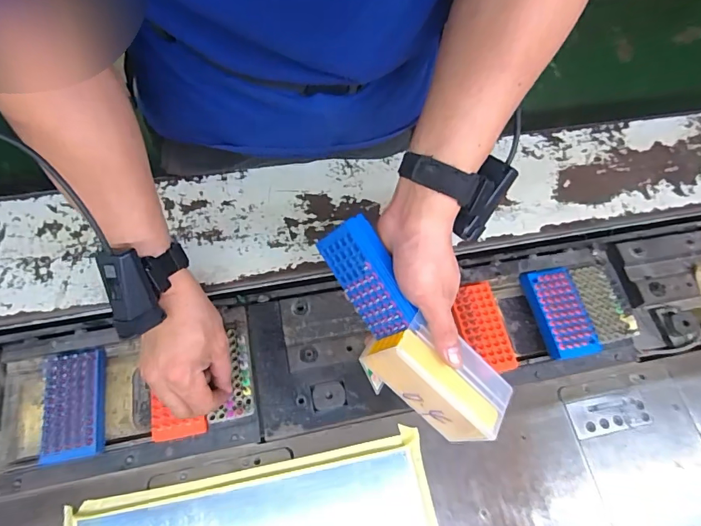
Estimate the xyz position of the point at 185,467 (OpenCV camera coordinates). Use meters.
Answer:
(-0.176, 0.219, 0.462)

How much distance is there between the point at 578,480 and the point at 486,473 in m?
0.102

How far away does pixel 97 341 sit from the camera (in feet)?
1.652

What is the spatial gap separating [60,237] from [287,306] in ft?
0.907

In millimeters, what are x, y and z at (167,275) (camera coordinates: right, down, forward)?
(-168, 12, 398)

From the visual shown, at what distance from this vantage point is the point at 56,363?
468 millimetres

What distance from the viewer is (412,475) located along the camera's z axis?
0.475m

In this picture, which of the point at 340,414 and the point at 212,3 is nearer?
the point at 212,3

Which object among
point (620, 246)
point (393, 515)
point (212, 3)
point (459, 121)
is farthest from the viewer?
point (620, 246)

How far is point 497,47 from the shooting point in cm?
31.8

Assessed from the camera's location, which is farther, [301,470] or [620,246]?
[620,246]

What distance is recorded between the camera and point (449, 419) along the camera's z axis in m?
0.392

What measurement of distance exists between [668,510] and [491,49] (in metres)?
0.520

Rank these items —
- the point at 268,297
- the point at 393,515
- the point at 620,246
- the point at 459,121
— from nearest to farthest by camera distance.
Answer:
the point at 459,121 < the point at 393,515 < the point at 268,297 < the point at 620,246

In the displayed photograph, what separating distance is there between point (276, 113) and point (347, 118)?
71 mm

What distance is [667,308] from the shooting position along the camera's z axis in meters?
0.613

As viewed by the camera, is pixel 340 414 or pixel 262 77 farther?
pixel 340 414

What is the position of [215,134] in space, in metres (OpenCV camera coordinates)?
(-0.141, -0.133, 0.452)

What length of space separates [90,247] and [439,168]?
1.338 ft

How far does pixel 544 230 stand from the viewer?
1.860 feet

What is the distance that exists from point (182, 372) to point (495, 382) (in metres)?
0.286

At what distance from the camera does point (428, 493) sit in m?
0.471

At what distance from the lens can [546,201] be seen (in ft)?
1.931
